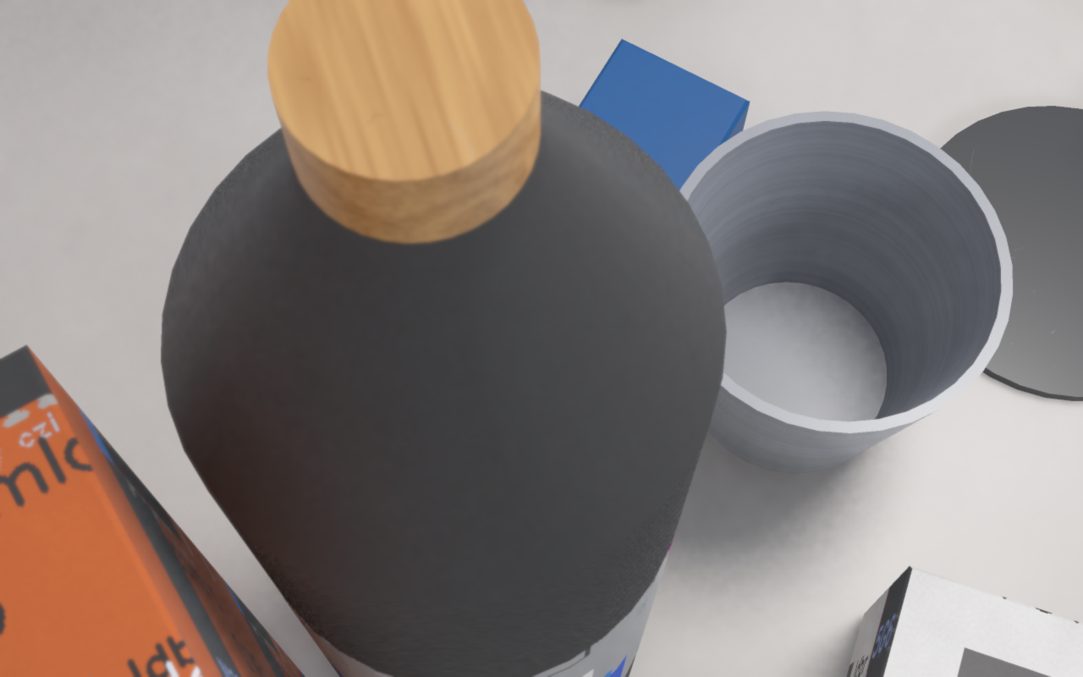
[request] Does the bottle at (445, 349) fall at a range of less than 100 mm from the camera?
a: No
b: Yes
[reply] a
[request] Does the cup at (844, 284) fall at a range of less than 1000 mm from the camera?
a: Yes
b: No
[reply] a
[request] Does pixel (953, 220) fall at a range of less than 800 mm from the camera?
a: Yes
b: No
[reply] a
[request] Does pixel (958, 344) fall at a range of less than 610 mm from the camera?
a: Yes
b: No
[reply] a
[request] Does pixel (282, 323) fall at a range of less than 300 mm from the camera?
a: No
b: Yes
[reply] b
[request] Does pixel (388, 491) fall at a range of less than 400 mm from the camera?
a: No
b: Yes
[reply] b
